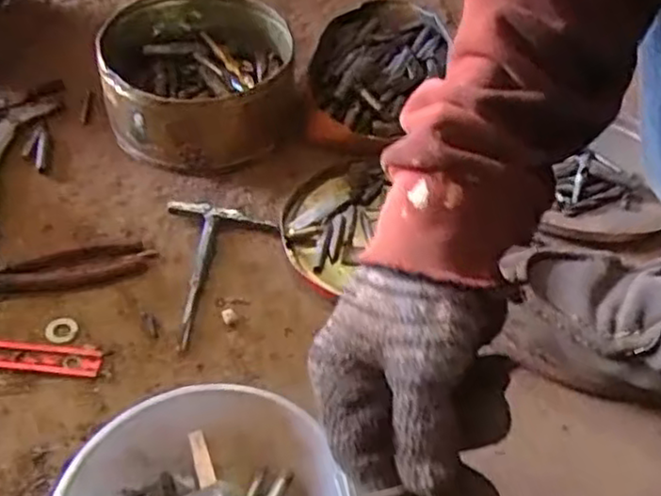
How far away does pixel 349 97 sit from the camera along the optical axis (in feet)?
2.380

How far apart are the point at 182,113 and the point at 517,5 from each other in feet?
1.172

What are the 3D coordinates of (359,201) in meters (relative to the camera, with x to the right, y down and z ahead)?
(0.027, -0.043, 0.652)

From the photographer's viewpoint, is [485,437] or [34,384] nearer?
[485,437]

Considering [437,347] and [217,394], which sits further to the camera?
[217,394]

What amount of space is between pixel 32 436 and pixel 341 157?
1.199ft

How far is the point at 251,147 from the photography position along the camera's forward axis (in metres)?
0.655

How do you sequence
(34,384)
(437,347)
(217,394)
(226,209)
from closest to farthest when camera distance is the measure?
1. (437,347)
2. (217,394)
3. (34,384)
4. (226,209)

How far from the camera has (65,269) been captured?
0.565 meters

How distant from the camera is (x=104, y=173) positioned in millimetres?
639

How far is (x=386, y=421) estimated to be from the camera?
33.9 centimetres

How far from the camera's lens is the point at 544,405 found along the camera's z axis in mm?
511

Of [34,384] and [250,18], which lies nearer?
[34,384]

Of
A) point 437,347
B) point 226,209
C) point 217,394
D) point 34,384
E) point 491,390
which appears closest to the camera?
point 437,347

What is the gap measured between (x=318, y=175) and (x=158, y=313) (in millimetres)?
209

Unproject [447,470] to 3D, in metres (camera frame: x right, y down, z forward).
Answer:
(0.056, 0.106, 0.331)

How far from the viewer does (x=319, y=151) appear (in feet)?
2.212

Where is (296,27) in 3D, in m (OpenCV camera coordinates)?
(-0.042, -0.271, 0.858)

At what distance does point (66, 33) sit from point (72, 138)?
0.249m

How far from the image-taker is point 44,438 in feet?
1.563

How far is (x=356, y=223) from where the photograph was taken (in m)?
0.632

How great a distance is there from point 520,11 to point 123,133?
0.428 m

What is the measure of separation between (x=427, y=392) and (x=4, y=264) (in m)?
0.389
